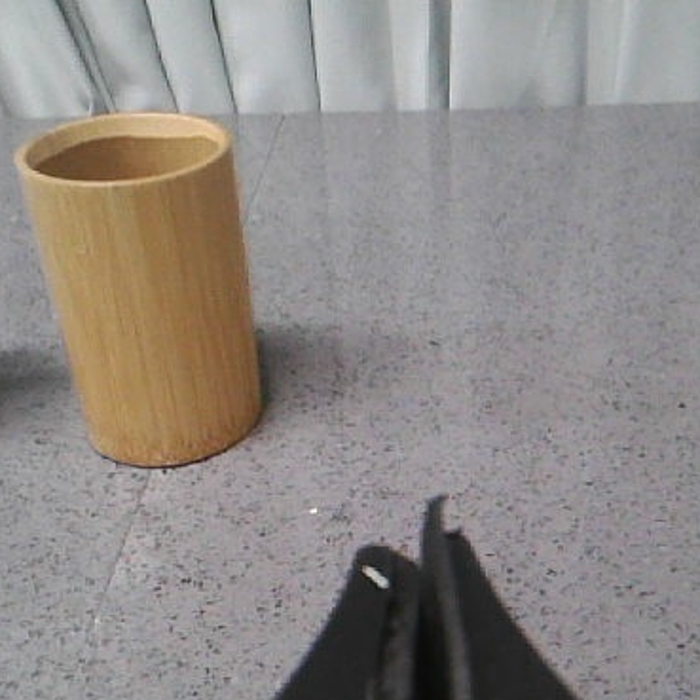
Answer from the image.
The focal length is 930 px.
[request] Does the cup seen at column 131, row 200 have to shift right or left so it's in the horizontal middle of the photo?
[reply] right
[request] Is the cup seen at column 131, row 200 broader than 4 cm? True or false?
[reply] true
